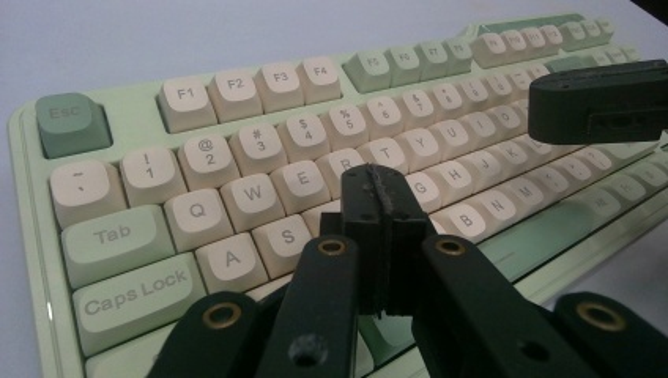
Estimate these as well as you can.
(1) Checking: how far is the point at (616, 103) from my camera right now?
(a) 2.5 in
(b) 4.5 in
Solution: (b)
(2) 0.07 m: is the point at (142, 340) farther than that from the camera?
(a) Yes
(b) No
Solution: (a)
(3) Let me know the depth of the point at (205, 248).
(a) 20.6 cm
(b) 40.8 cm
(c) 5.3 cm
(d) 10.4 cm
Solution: (d)
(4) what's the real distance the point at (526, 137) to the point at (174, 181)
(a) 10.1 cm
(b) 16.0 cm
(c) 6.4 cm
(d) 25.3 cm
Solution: (b)
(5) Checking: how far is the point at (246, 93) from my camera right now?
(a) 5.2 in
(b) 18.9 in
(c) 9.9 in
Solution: (a)
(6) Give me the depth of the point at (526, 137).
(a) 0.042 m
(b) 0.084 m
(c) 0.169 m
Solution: (c)
